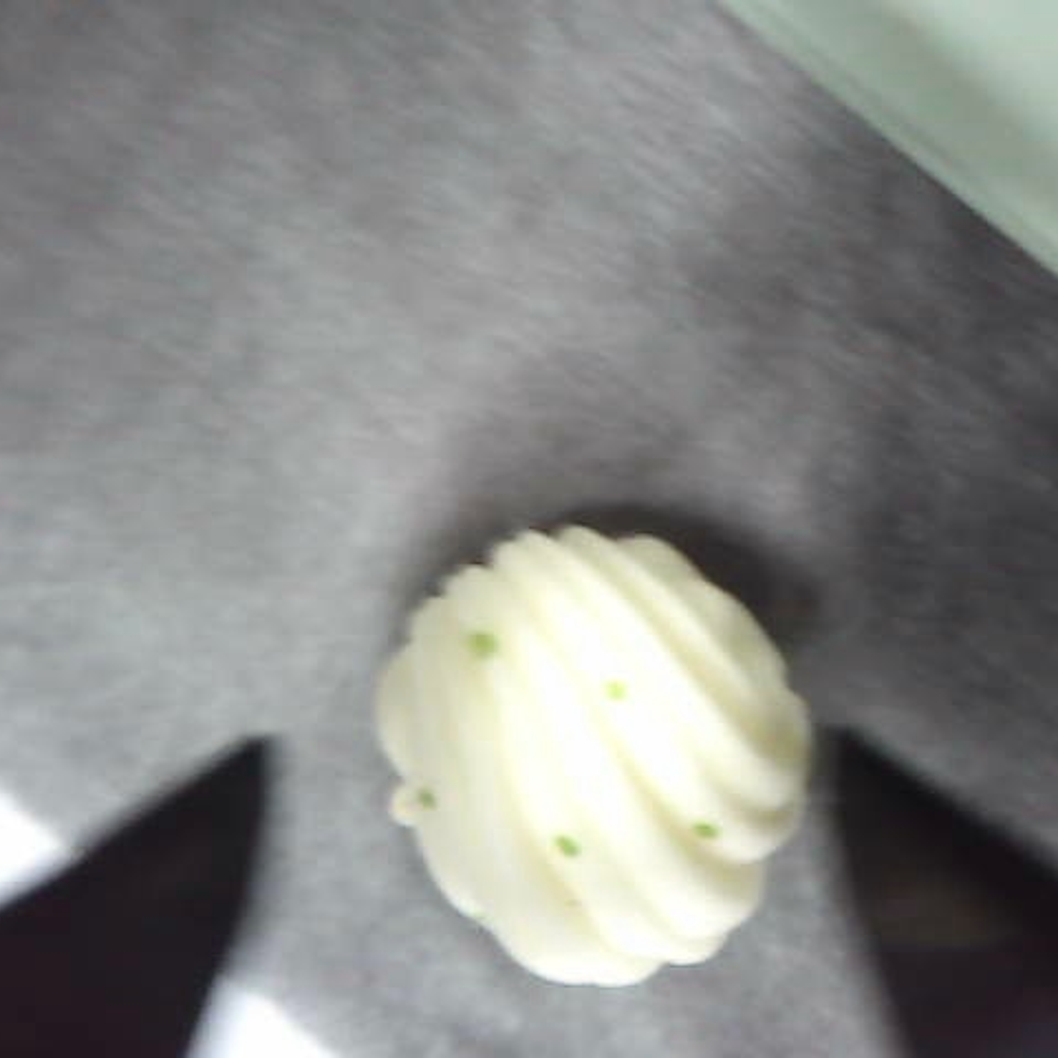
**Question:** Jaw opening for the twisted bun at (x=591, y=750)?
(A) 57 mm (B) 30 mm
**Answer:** A

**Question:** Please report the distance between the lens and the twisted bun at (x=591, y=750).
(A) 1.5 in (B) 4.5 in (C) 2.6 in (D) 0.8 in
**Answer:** B

